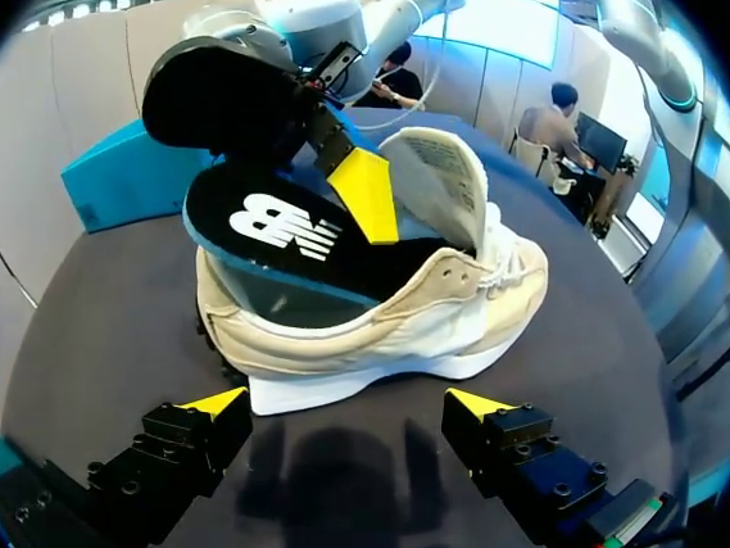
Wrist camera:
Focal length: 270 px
1. If I'm looking through this camera, how far away is the surface at [152, 121] in cm?
roughly 9.0 centimeters
2. If I'm looking through this camera, how far away is the sneaker located at [377, 316] in cm?
roughly 12.3 centimeters
3. If I'm looking through this camera, how far away is the surface at [483, 384] in cm?
roughly 18.9 centimeters
4. If I'm looking through this camera, how far away is the surface at [377, 362] in cm?
roughly 14.6 centimeters
5. If I'm looking through this camera, how far away is the surface at [461, 69] in cm?
roughly 152.7 centimeters
6. If I'm looking through this camera, how far away is the surface at [316, 121] in cm?
roughly 12.5 centimeters
